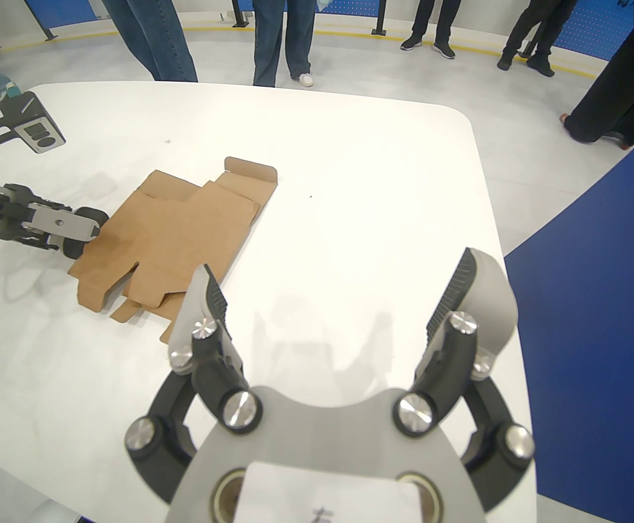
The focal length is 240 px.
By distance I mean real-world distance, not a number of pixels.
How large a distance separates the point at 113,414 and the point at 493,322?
0.278 m

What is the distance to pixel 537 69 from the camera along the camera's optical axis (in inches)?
78.31

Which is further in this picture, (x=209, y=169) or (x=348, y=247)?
(x=209, y=169)

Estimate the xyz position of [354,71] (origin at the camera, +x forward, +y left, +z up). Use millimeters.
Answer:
(1965, -263, 1526)

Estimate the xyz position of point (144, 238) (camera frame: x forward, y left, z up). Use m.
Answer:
(0.243, 0.191, 0.013)

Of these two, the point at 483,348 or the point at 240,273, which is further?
the point at 240,273

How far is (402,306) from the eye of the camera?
232 millimetres

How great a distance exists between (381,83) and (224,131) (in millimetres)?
1976

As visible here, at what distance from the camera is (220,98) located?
0.422 m

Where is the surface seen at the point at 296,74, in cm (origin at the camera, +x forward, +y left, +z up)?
(177.0, 21.0, 136.1)

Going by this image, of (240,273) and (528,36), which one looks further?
(528,36)

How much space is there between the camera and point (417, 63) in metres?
2.046

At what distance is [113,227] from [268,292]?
7.57 inches

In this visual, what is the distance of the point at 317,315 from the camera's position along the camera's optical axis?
0.226 m

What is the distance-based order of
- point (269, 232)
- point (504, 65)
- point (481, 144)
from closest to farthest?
point (269, 232)
point (481, 144)
point (504, 65)

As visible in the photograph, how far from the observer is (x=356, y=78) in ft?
6.226

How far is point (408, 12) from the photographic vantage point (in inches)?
87.39

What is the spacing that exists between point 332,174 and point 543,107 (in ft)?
7.790

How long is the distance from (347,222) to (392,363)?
0.155 meters

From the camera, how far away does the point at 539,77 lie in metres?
1.955

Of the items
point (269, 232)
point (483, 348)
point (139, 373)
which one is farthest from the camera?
point (269, 232)

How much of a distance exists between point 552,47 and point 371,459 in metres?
3.461

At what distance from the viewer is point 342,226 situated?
10.99 inches
